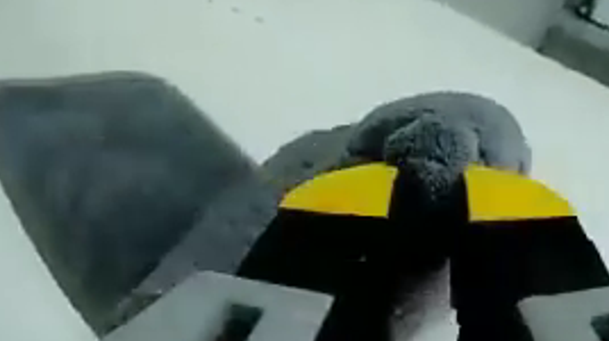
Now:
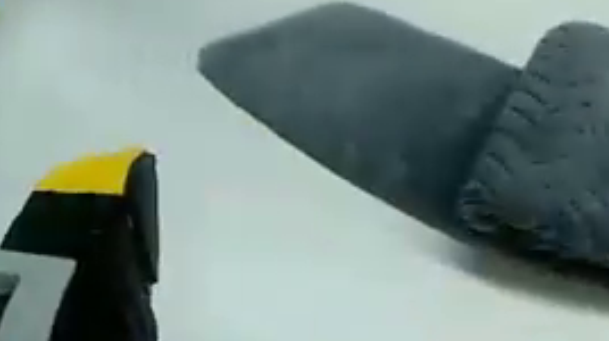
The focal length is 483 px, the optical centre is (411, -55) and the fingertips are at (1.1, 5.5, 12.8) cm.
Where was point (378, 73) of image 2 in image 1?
[139, 179]
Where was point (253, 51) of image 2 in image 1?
[33, 107]
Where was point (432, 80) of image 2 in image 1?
[183, 206]
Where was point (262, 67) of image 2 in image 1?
[33, 130]
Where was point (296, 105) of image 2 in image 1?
[44, 192]
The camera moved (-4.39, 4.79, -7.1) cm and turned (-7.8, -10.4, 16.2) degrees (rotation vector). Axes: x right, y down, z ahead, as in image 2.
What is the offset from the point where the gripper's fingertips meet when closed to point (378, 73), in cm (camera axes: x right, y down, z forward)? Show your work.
In image 1: (139, 179)
Lens distortion: too large to triangulate
Estimated depth ~ 34.1 cm
Right of the camera ~ -2.4 cm
Down from the camera ~ 9.3 cm
Offset = (right, down, depth) - fingertips = (-2.4, 9.3, 34.1) - (1.1, 5.5, 12.8) = (-3.5, 3.8, 21.3) cm
Between the fingers? no
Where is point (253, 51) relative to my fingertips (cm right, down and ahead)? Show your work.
In image 1: (33, 107)
Lens distortion: too large to triangulate
Estimated depth ~ 35.2 cm
Right of the camera ~ -12.2 cm
Down from the camera ~ 8.1 cm
Offset = (right, down, depth) - fingertips = (-12.2, 8.1, 35.2) - (1.1, 5.5, 12.8) = (-13.3, 2.6, 22.4) cm
Between the fingers? no
